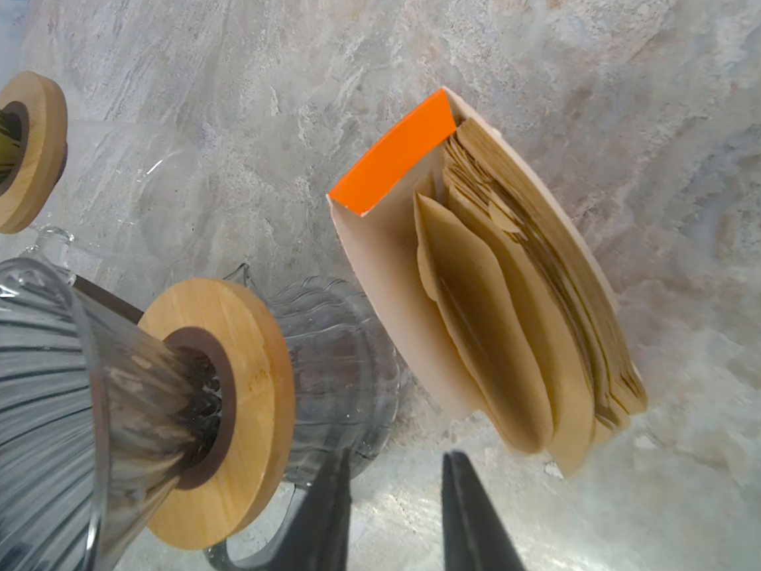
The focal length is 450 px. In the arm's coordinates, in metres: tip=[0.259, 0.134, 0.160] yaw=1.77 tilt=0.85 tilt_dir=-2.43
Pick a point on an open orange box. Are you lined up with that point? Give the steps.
Open orange box: pixel (391, 170)
Where the gripper would land if lowered straight down: (516, 409)
Offset right in the picture ≈ -0.022 m
Offset up in the picture ≈ 0.081 m
Picture right, in the arm's axes = (cos(yaw), sin(yaw)) = (cos(1.77), sin(1.77)) = (-0.198, 0.980)
Picture up, in the arm's axes = (-sin(yaw), cos(yaw)) = (-0.980, -0.198)
Move = offset right × picture right + offset up × picture up = -0.022 × (-0.198, 0.980) + 0.081 × (-0.980, -0.198) = (-0.075, -0.038) m
Goal = tip + move = (0.259, 0.134) + (-0.075, -0.038) = (0.184, 0.096) m
Distance to move = √((-0.075)² + (-0.038)²) = 0.084 m
Lined up (within 0.02 m)? 0.084 ≥ 0.02, so no
